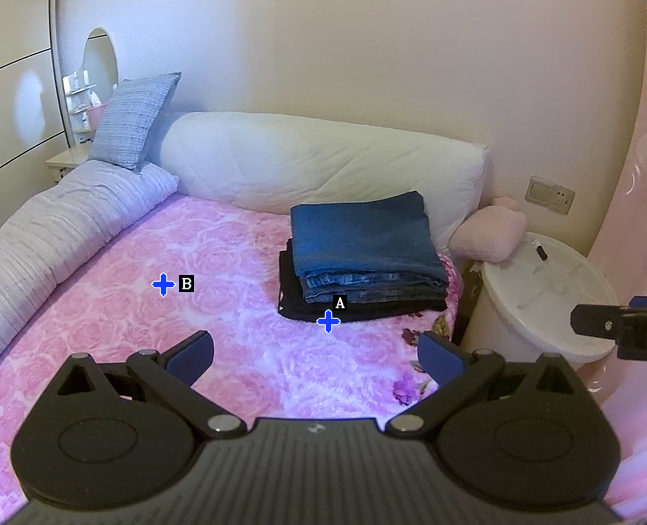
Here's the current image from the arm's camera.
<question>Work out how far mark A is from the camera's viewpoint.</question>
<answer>67.9 centimetres</answer>
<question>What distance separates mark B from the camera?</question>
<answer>75.2 centimetres</answer>
